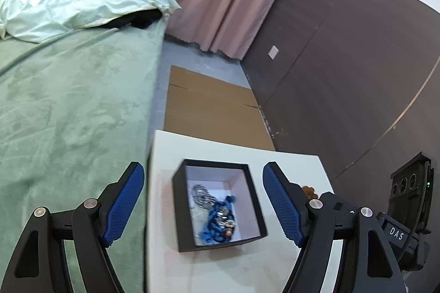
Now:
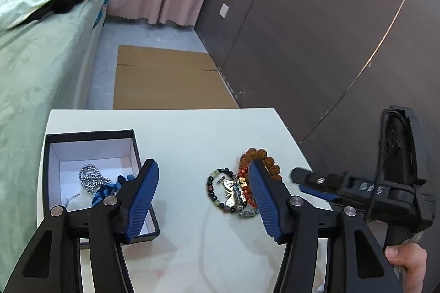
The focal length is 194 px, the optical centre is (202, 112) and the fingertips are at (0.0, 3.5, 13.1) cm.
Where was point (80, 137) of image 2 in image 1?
[209, 164]
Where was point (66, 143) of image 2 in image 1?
[197, 167]
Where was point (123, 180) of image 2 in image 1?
[230, 199]
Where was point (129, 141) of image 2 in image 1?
[240, 171]
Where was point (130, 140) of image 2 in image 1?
[241, 171]
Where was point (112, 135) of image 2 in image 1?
[230, 166]
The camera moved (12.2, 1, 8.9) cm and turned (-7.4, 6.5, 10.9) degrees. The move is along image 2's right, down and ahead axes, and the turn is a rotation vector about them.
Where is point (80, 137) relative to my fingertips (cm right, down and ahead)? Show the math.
Match in image 1: (209, 164)
Lens distortion: too large to triangulate
Depth by eye ≈ 17.9 cm
Right of the camera ≈ -13.2 cm
Down from the camera ≈ 2.7 cm
From the fingertips = (right, down, depth) - fingertips = (-13.2, 2.7, 17.9) - (0.0, 3.5, 13.1) = (-13.2, -0.8, 4.8) cm
Between the fingers? no
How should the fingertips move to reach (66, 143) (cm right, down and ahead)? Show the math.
Match in image 1: (197, 167)
Lens distortion: too large to triangulate
Depth by eye ≈ 17.3 cm
Right of the camera ≈ -14.9 cm
Down from the camera ≈ 3.3 cm
From the fingertips = (right, down, depth) - fingertips = (-14.9, 3.3, 17.3) - (0.0, 3.5, 13.1) = (-14.9, -0.2, 4.2) cm
Between the fingers? no
